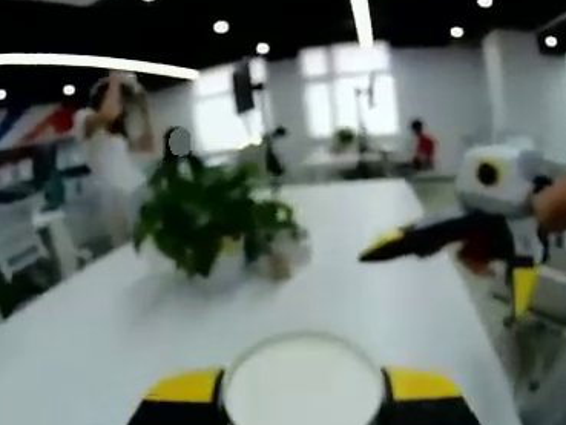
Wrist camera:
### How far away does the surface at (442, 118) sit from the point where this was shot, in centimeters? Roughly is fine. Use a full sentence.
The z-distance from the camera to the surface at (442, 118) is 492 cm.

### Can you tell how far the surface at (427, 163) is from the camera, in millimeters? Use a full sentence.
The distance from the camera to the surface at (427, 163) is 4348 mm.

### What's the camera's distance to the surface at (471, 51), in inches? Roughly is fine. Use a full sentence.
Seen from the camera, the surface at (471, 51) lies at a depth of 174 in.

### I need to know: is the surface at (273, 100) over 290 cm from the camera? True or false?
true

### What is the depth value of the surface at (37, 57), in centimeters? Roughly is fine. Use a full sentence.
Along the camera's viewing axis, the surface at (37, 57) is 263 cm out.

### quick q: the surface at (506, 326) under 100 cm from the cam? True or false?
false

